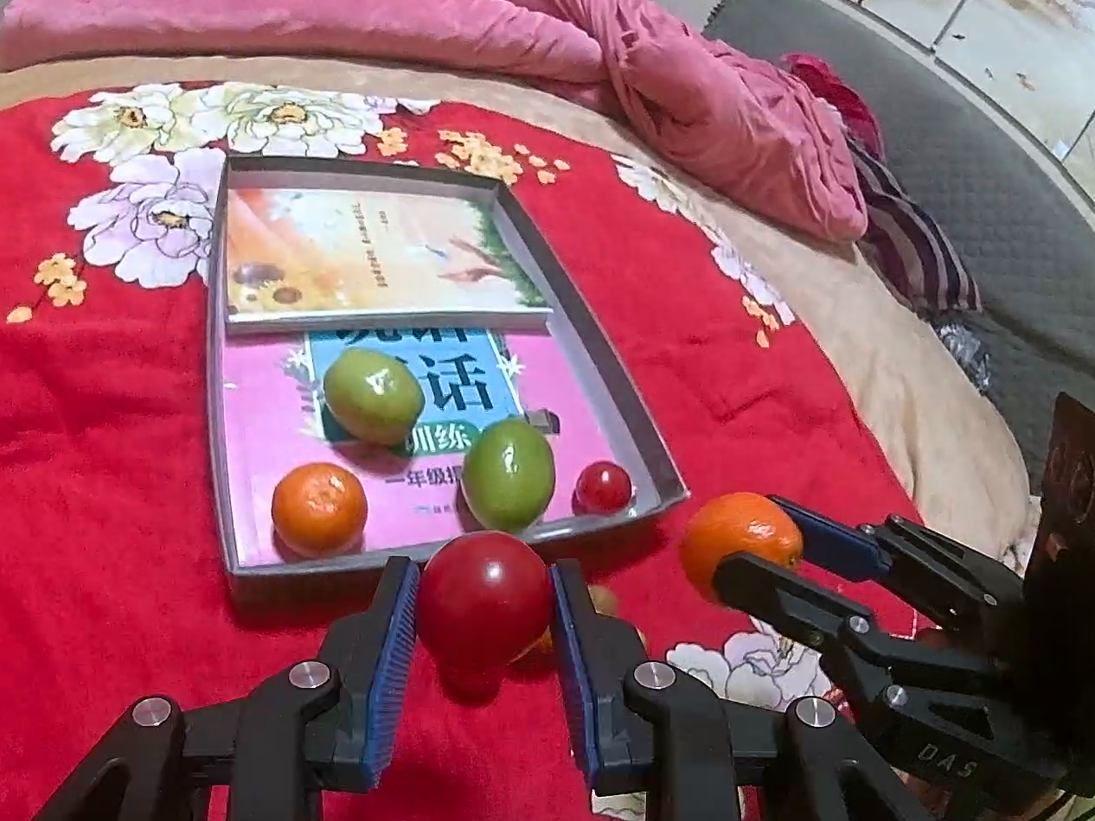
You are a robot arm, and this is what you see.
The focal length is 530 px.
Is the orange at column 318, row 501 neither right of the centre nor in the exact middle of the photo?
yes
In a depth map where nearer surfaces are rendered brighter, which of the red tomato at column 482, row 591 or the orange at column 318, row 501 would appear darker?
the orange
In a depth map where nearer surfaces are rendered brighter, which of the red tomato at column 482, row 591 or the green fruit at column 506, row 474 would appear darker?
the green fruit
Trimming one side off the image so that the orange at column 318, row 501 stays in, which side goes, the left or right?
right
